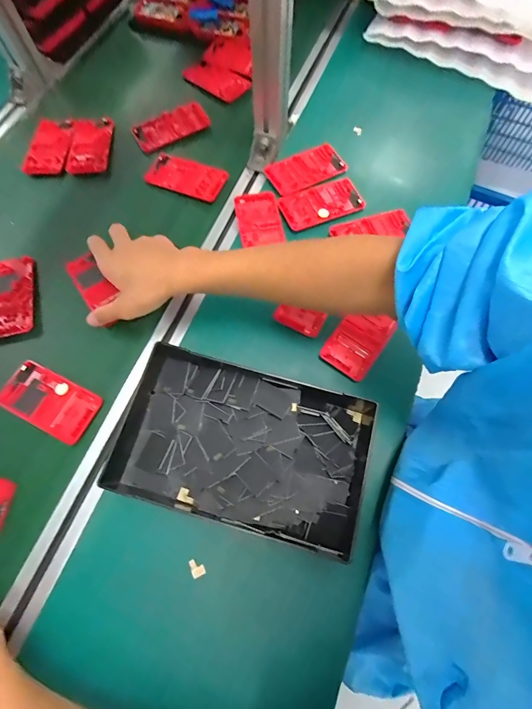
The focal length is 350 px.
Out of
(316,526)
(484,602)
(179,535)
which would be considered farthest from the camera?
(179,535)

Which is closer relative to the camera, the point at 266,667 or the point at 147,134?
the point at 266,667

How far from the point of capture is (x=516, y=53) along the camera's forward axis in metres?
0.605

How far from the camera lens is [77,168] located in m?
0.549

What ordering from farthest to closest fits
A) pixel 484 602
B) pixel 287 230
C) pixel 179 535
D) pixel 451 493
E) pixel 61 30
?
pixel 61 30
pixel 287 230
pixel 179 535
pixel 451 493
pixel 484 602

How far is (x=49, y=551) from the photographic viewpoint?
37.4cm

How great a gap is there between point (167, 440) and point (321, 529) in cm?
18.7

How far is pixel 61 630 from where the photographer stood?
1.110 ft

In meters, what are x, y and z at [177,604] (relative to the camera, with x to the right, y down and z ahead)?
(-0.101, 0.287, 0.406)

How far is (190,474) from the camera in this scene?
1.230 feet

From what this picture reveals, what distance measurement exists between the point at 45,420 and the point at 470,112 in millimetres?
871

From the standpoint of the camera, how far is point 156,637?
374 mm

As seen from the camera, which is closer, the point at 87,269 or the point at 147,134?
the point at 87,269

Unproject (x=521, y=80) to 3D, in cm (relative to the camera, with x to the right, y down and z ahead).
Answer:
(44.5, -47.8, 61.9)

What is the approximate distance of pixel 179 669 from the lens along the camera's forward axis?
1.190 ft

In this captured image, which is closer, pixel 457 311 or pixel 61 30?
pixel 457 311

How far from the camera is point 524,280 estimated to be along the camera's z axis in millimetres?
216

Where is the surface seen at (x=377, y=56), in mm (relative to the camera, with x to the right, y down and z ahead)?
(201, -540, 642)

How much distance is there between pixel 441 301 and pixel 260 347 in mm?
235

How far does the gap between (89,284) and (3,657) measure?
39.2cm

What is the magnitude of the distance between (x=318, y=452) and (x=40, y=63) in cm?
78.8

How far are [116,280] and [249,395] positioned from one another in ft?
0.674

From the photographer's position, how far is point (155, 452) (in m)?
0.391
